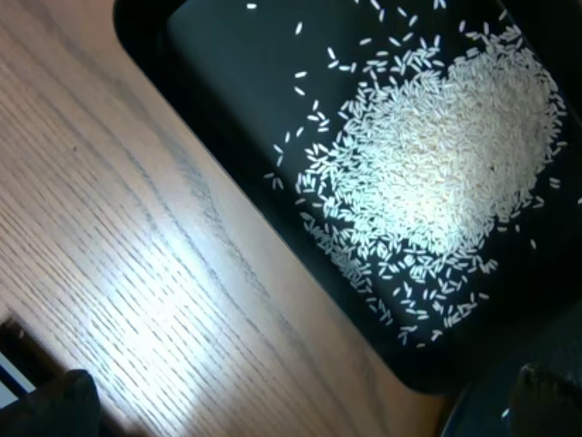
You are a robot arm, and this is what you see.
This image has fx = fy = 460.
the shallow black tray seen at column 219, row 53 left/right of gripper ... left
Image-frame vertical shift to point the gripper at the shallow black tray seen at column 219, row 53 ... up
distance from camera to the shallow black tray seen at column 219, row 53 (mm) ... 257
